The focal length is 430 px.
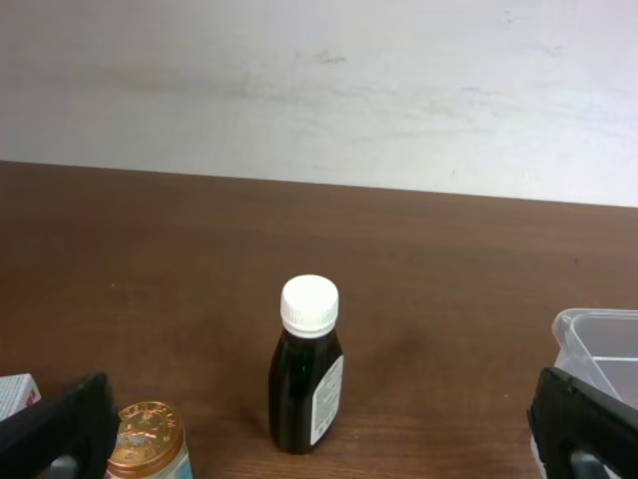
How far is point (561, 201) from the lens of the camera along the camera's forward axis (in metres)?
0.609

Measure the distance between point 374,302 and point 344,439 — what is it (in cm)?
14.4

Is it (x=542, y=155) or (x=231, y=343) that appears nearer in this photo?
(x=231, y=343)

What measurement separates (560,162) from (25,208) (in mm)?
689

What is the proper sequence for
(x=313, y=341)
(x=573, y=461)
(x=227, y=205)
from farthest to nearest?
(x=227, y=205) > (x=313, y=341) > (x=573, y=461)

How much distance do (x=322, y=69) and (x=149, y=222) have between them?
283mm

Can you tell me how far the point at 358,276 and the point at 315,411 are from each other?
0.202 metres

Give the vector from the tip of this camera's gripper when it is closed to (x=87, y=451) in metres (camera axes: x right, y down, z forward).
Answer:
(-0.047, 0.008, -0.010)

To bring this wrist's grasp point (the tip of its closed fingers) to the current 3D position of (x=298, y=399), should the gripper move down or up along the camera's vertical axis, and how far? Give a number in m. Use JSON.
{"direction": "down", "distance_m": 0.053}

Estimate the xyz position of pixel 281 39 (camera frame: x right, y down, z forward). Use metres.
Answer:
(-0.046, -0.246, 0.531)

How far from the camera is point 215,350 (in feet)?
1.102

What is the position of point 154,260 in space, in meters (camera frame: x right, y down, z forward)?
(-0.166, 0.021, 0.440)

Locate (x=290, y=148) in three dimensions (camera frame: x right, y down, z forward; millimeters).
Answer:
(-39, -126, 600)

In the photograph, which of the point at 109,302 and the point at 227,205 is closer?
the point at 109,302

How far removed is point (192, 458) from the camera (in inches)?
10.18

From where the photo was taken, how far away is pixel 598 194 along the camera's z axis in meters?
0.599

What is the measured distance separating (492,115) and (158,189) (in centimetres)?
45.3

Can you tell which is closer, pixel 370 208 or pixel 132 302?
pixel 132 302

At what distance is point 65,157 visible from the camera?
0.632 metres

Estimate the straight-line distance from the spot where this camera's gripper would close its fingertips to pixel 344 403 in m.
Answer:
0.218

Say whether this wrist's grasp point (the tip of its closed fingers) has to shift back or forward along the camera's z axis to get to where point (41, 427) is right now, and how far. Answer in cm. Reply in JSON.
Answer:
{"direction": "back", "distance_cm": 2.3}

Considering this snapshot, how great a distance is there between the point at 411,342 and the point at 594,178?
1.388 feet

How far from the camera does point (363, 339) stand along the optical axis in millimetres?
353

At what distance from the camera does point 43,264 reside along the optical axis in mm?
425

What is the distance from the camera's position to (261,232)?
0.498 meters

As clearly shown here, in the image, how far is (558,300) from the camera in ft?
1.349

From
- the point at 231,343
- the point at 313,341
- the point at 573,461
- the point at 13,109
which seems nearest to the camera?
the point at 573,461
